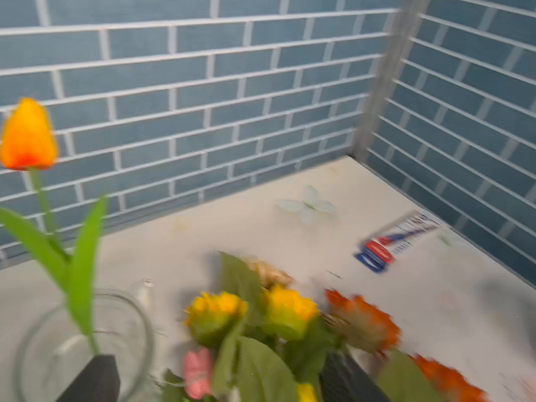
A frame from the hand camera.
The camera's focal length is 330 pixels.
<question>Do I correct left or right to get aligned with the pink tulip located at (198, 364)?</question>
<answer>Confirmed: left.</answer>
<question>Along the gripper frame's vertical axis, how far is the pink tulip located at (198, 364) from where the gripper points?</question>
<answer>Go 9.8 inches down.</answer>
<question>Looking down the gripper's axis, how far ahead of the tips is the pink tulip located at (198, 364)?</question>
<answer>6.5 inches in the pointing direction.</answer>
